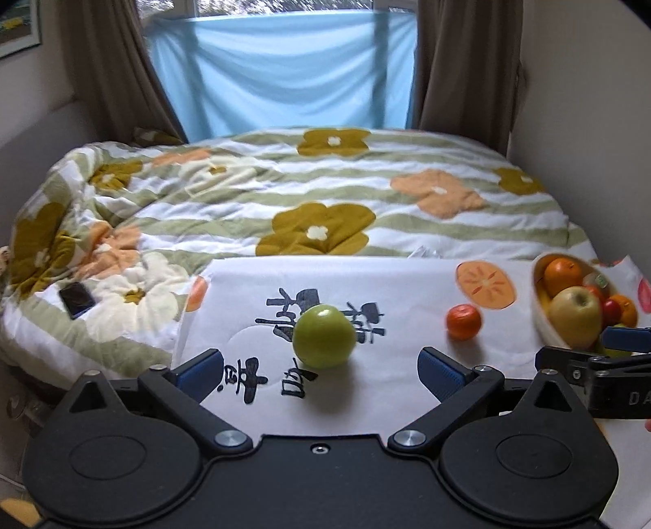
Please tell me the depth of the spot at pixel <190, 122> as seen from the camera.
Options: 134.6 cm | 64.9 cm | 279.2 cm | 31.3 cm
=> 134.6 cm
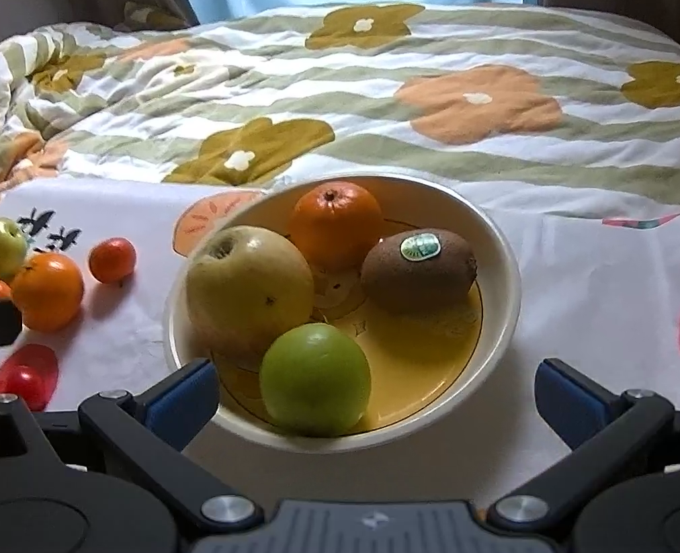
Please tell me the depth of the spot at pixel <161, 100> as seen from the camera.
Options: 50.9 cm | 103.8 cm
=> 103.8 cm
